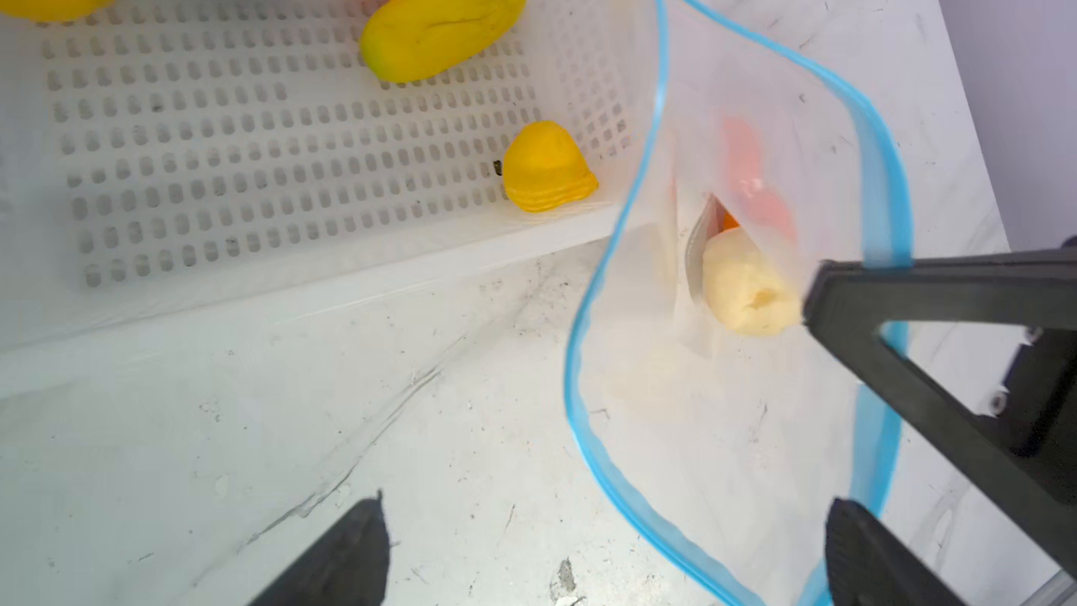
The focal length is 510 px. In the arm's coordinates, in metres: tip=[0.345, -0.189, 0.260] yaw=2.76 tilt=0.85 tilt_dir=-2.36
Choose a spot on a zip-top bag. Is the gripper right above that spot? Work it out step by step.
Zip-top bag: pixel (727, 421)
Where the gripper would land: (441, 447)
Error right in the image ≈ 0.207 m
Error up in the image ≈ 0.011 m
Image right, in the arm's axes = (cos(yaw), sin(yaw)) = (cos(2.76), sin(2.76)) = (-0.928, 0.372)
Image up, in the arm's axes = (-sin(yaw), cos(yaw)) = (-0.372, -0.928)
Move = error right * image right + error up * image up = 0.207 * (-0.928, 0.372) + 0.011 * (-0.372, -0.928) = (-0.196, 0.067) m
Goal = tip + move = (0.345, -0.189) + (-0.196, 0.067) = (0.149, -0.122) m
Distance to move = sqrt((-0.196)^2 + 0.067^2) = 0.207 m
Lined up (within 0.02 m)? 0.207 >= 0.02, so no
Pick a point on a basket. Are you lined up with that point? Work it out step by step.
Basket: pixel (252, 145)
Where the gripper would land: (441, 447)
Error right in the image ≈ -0.118 m
Error up in the image ≈ 0.154 m
Image right, in the arm's axes = (cos(yaw), sin(yaw)) = (cos(2.76), sin(2.76)) = (-0.928, 0.372)
Image up, in the arm's axes = (-sin(yaw), cos(yaw)) = (-0.372, -0.928)
Move = error right * image right + error up * image up = -0.118 * (-0.928, 0.372) + 0.154 * (-0.372, -0.928) = (0.052, -0.187) m
Goal = tip + move = (0.345, -0.189) + (0.052, -0.187) = (0.397, -0.376) m
Distance to move = sqrt(0.052^2 + (-0.187)^2) = 0.194 m
Lined up (within 0.02 m)? 0.194 >= 0.02, so no
